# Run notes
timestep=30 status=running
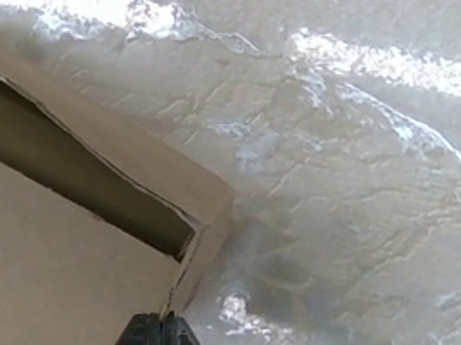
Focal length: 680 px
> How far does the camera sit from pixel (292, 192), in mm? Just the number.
255
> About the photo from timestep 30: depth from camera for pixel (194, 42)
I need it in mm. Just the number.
260
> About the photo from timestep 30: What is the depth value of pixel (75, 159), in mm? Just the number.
248
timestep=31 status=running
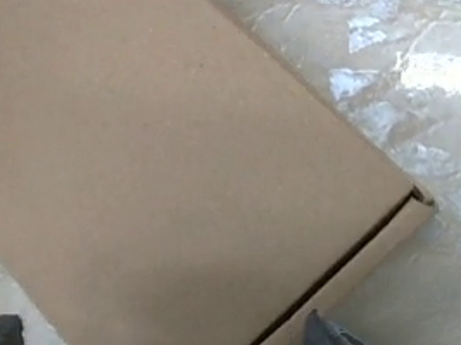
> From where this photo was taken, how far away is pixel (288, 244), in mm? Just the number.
160
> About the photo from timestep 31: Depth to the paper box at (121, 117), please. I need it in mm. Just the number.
177
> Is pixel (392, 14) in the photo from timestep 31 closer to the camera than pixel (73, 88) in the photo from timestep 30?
yes
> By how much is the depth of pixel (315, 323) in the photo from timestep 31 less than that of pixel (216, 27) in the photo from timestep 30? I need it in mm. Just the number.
118
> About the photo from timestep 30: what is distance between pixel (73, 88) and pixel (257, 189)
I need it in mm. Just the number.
82
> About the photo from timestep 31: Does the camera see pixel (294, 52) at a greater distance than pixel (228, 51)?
yes
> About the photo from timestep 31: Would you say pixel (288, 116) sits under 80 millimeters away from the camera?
no
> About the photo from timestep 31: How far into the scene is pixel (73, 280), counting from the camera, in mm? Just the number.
180
